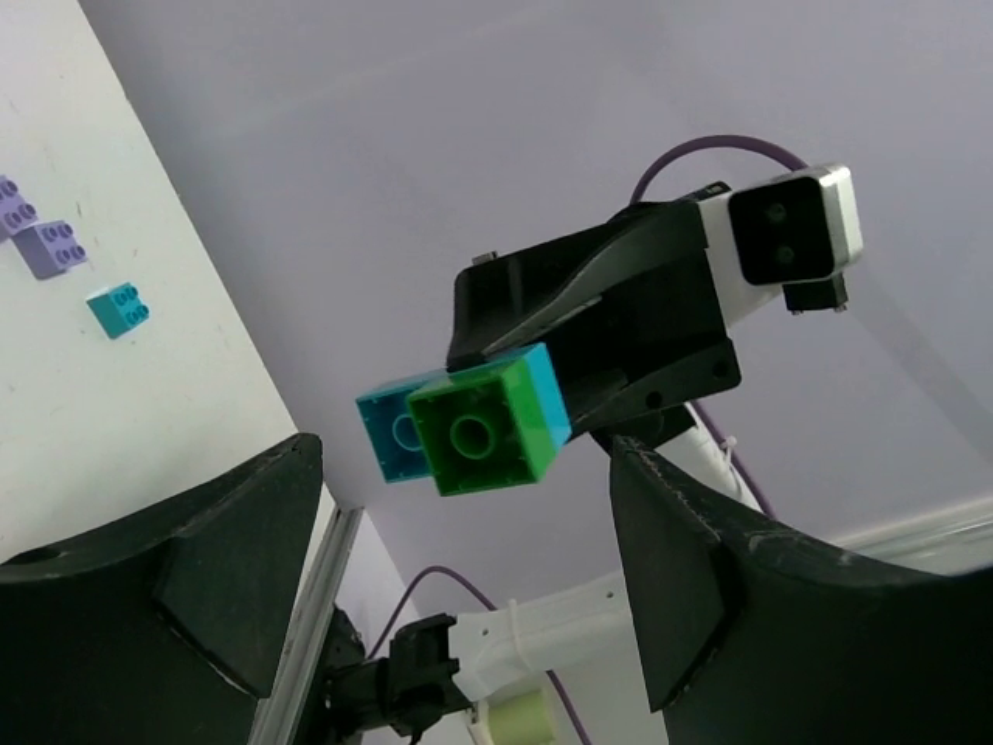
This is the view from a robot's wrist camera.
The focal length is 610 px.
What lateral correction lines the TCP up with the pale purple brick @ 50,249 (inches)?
left 11.5
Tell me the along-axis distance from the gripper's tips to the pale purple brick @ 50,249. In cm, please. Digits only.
24.3
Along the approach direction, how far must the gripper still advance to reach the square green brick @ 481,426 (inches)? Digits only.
0.7
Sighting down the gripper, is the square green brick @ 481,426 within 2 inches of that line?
Yep
